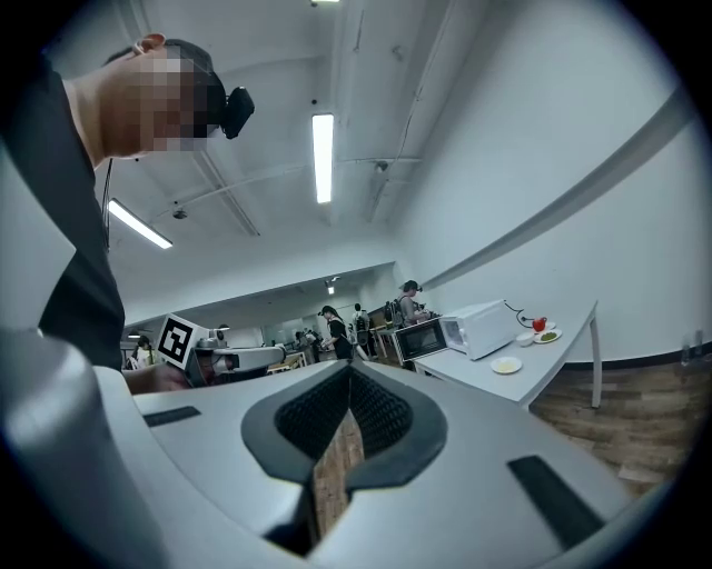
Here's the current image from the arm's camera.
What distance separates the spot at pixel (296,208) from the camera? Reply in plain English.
Relative to the camera, the spot at pixel (296,208) sits at a depth of 3.085 meters.
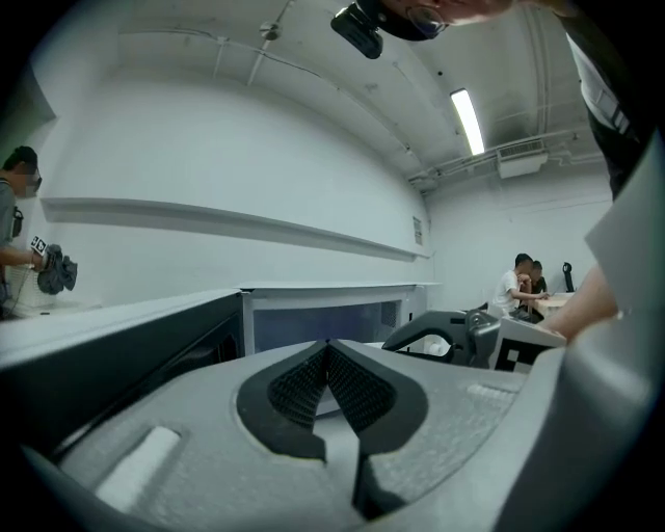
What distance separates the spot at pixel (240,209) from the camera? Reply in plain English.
Relative to the camera, the spot at pixel (240,209) sits at a depth of 1.089 meters.
